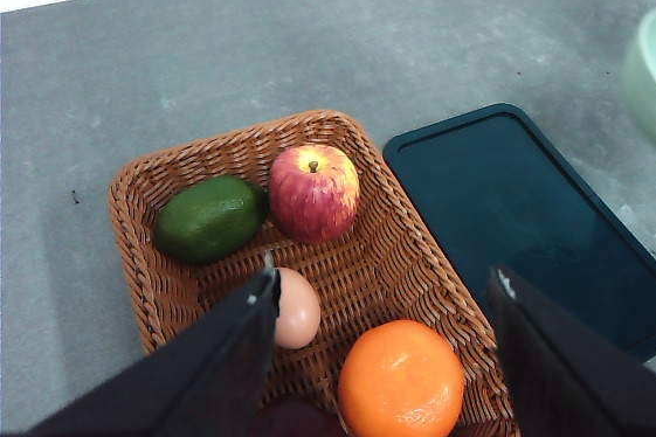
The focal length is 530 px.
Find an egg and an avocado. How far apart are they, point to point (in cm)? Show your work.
Egg: at (297, 323), depth ≈ 35.4 cm
Avocado: at (212, 217), depth ≈ 38.3 cm
Difference across the image ≈ 9.4 cm
Depth difference = 38.3 − 35.4 = 2.9 cm
Straight-line distance = √(difference across the image² + depth difference²) = √(9.4² + 2.9²) = 9.8 cm
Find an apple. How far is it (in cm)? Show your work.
Pixel: (312, 186)
Edge pixels: (314, 144), (314, 242)
Span in the image = 242 − 144 = 98 px
Real span ≈ 7.6 cm
Distance from the camera = focal length × real span ÷ span in the image = 530 × 7.6 ÷ 98 = 41.1 cm
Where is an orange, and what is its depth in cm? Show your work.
Pixel: (401, 385)
Edge pixels: (339, 378), (463, 378)
Span in the image = 463 − 339 = 124 px
Real span ≈ 7.6 cm
Distance from the camera = focal length × real span ÷ span in the image = 530 × 7.6 ÷ 124 = 32.5 cm
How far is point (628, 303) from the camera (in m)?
0.435
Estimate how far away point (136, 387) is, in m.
0.078
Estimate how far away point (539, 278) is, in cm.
44.1
